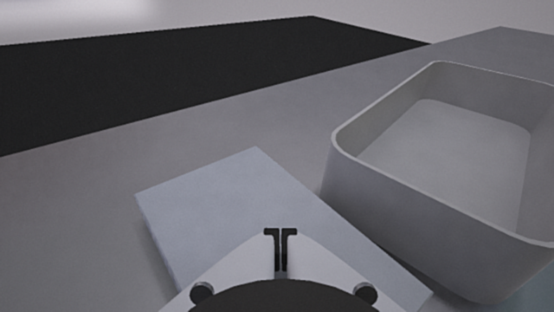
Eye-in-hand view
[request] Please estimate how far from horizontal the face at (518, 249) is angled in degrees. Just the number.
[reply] 90
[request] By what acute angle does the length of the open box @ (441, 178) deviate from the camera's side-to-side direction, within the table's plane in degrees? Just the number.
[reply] 49
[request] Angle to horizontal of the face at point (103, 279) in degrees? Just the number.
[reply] 0
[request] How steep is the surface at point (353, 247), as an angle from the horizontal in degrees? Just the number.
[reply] 0
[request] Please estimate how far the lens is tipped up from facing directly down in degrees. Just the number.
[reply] 53
